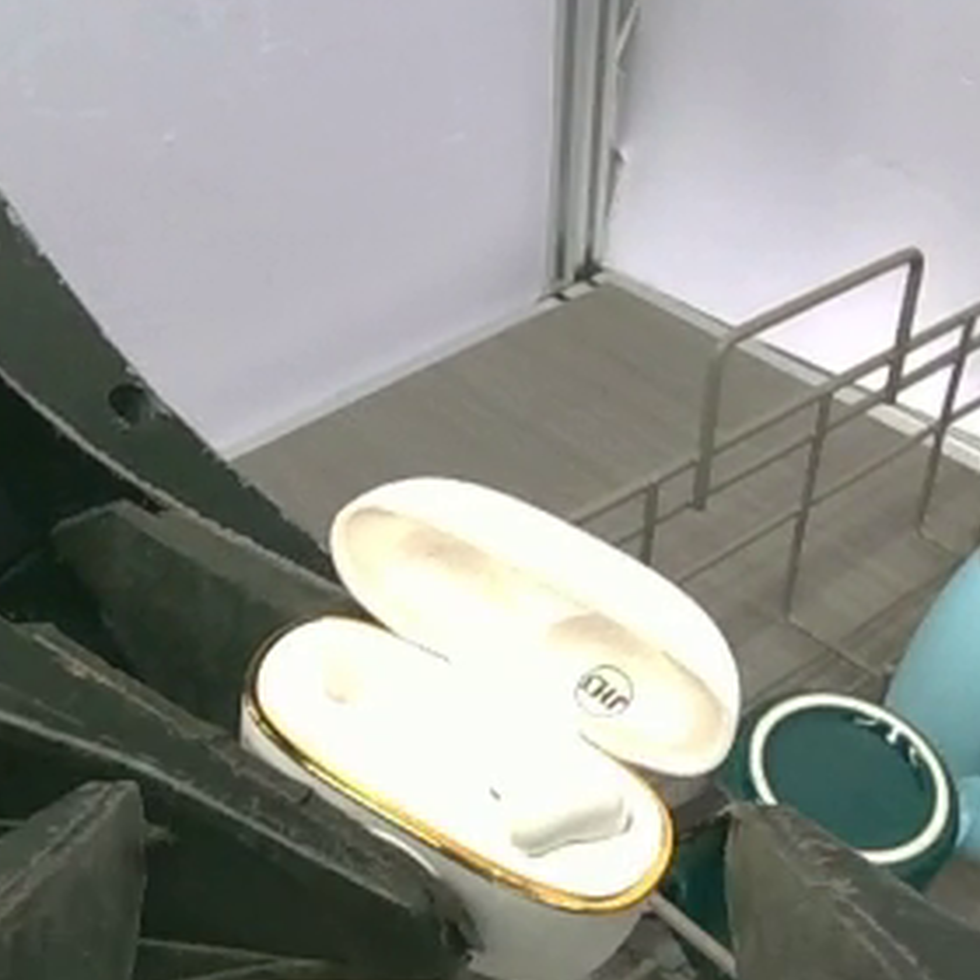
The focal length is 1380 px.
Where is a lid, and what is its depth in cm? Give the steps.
Position in the image: (467, 572)
Edges: (353, 503), (736, 721)
Size in the image = √((736 − 353)² + (721 − 503)²) = 441 px
True size ≈ 5.0 cm
Depth = focal length × true size / size in the image = 1380 × 5.0 / 441 = 15.6 cm
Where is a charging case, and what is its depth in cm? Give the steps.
Position in the image: (530, 677)
Edges: (305, 623), (671, 830)
Size in the image = √((671 − 305)² + (830 − 623)²) = 420 px
True size ≈ 5.0 cm
Depth = focal length × true size / size in the image = 1380 × 5.0 / 420 = 16.4 cm
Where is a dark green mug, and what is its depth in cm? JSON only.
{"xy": [841, 764], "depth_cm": 45.9}
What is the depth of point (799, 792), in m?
0.450
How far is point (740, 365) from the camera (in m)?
0.853
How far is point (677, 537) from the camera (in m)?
0.731
